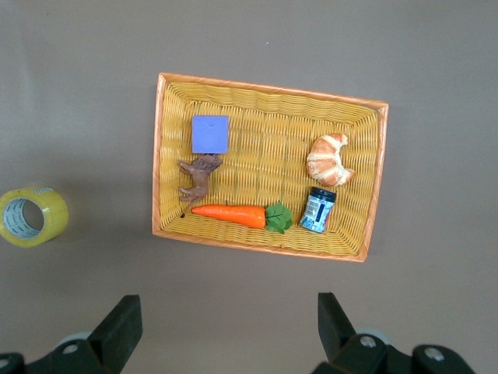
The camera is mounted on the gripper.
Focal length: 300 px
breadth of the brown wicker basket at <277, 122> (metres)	0.396
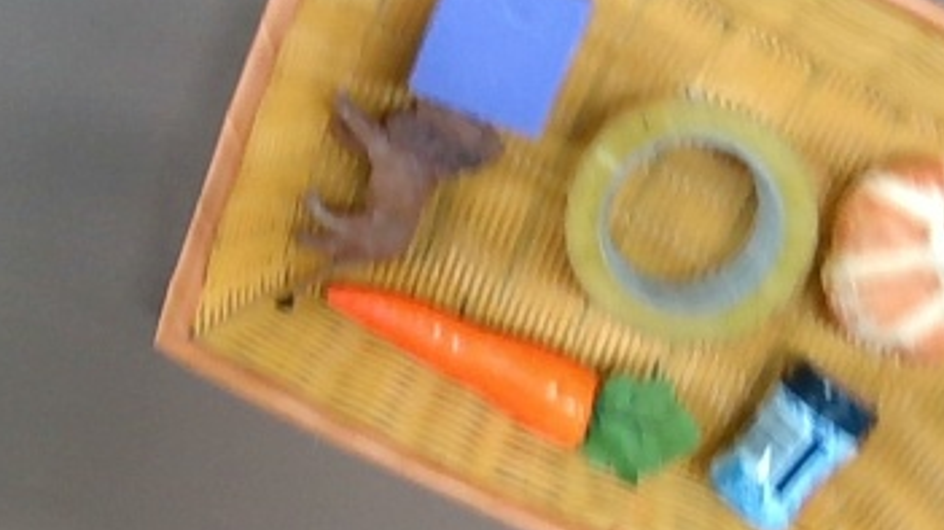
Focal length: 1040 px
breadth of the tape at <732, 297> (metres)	0.116
